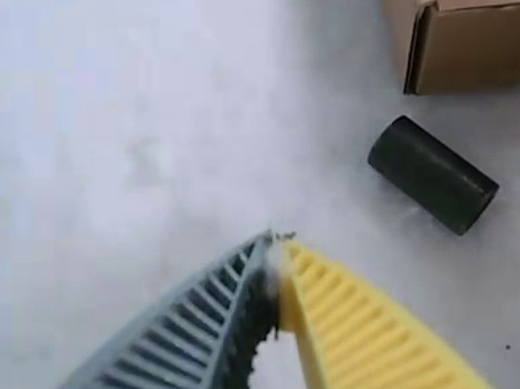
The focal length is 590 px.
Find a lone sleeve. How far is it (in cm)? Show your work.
Position in the image: (434, 174)
Opposite edges: (379, 136), (481, 213)
Size in the image = √((481 − 379)² + (213 − 136)²) = 128 px
Physical size ≈ 3.7 cm
Distance = focal length × physical size ÷ size in the image = 590 × 3.7 ÷ 128 = 17.1 cm
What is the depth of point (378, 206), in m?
0.185
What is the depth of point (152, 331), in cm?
9.8
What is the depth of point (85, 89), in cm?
21.7
